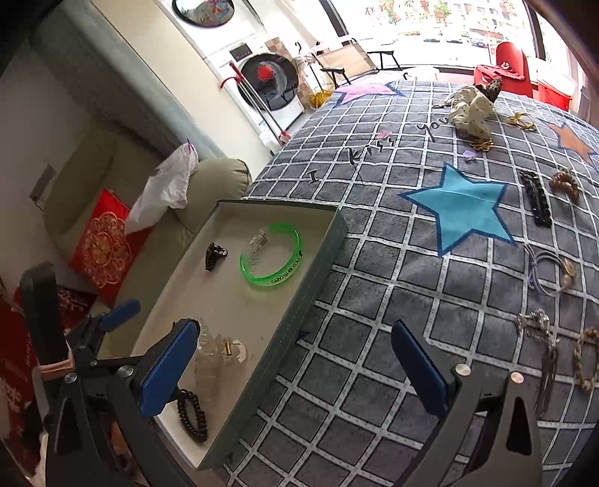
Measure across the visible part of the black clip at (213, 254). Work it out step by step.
True size ≈ 3.1 cm
Endpoints: (205, 263), (221, 246)
Size in the image = √((221 - 205)² + (263 - 246)²) = 23 px
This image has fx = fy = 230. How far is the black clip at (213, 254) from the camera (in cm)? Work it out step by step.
Depth = focal length × true size / size in the image = 230 × 3.1 / 23 = 31.0 cm
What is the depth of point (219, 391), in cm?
20.1
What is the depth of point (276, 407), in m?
0.172
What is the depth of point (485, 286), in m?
0.141
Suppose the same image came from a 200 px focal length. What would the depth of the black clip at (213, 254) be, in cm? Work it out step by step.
Depth = focal length × true size / size in the image = 200 × 3.1 / 23 = 27.0 cm
